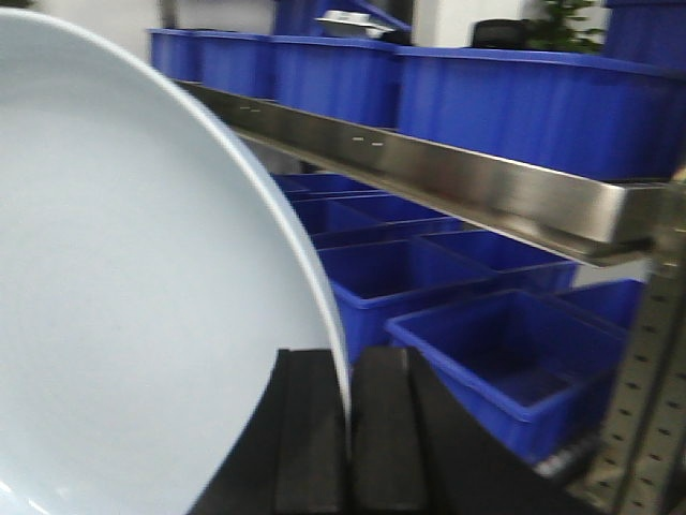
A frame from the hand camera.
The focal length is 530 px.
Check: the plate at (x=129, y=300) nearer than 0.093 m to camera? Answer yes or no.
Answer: no
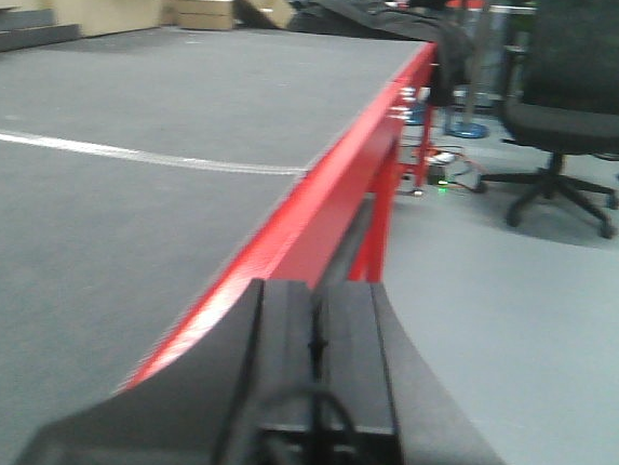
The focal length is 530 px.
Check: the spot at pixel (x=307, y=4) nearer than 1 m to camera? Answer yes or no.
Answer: no
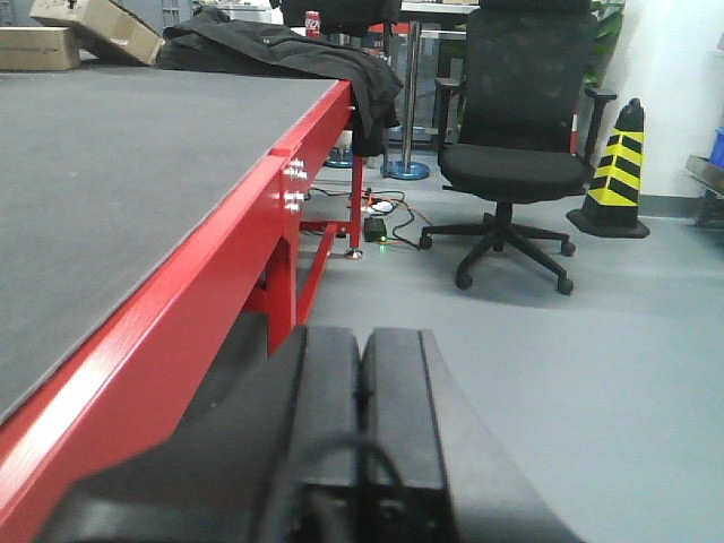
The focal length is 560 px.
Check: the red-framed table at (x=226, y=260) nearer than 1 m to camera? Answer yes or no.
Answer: yes
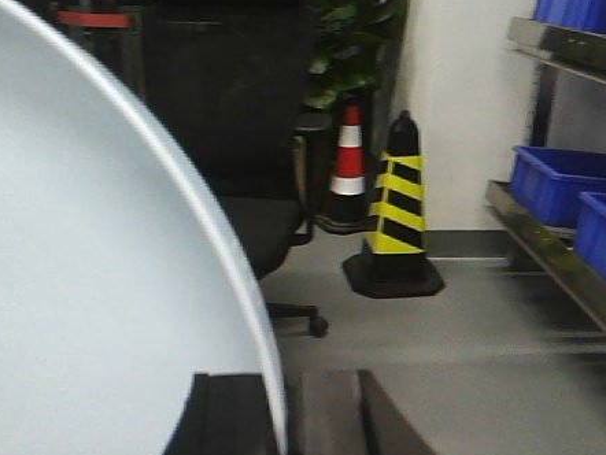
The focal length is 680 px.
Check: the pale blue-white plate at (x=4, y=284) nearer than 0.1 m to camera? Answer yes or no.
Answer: no
